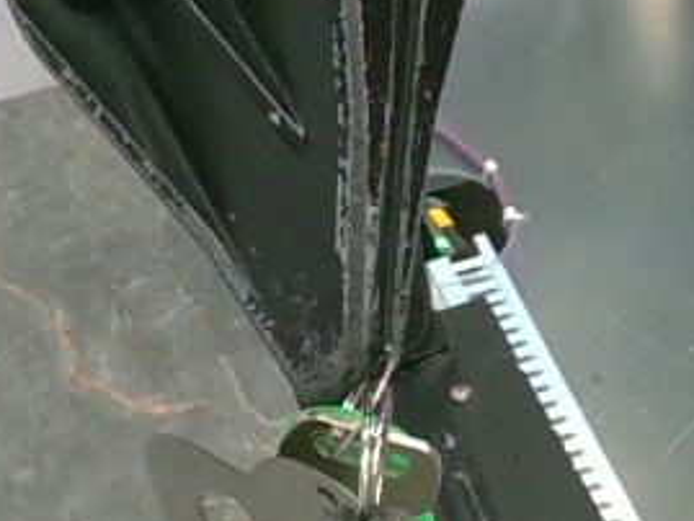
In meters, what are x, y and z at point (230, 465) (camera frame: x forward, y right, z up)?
(0.548, -0.058, -0.102)

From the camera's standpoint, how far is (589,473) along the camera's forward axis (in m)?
0.525

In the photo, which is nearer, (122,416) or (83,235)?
(122,416)

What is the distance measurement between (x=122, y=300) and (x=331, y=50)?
1.732 ft

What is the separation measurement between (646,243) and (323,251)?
506 millimetres

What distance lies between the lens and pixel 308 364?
16.2 centimetres

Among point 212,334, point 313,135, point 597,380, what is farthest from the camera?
point 212,334

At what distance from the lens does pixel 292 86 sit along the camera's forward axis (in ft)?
0.515

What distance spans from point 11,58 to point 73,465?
1.288ft

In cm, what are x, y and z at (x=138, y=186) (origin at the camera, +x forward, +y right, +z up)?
(73.7, -13.5, 4.6)

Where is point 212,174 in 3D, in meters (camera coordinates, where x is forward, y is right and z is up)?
(0.169, -0.020, 0.012)

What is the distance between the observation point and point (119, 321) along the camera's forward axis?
2.132 ft

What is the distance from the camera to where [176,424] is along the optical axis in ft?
1.933

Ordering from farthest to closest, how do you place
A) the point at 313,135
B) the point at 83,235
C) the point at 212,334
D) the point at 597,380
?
1. the point at 83,235
2. the point at 212,334
3. the point at 597,380
4. the point at 313,135

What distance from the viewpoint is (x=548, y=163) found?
0.696 meters

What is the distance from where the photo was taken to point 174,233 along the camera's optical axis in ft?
2.292

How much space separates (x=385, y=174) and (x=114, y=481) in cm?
44.7

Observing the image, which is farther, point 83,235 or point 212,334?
point 83,235

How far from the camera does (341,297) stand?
15.6cm

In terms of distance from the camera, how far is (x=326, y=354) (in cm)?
15.9

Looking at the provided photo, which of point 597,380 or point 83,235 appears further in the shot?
point 83,235

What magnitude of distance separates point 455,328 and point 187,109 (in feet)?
1.461

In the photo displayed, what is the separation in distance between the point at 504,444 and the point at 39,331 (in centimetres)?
28.4
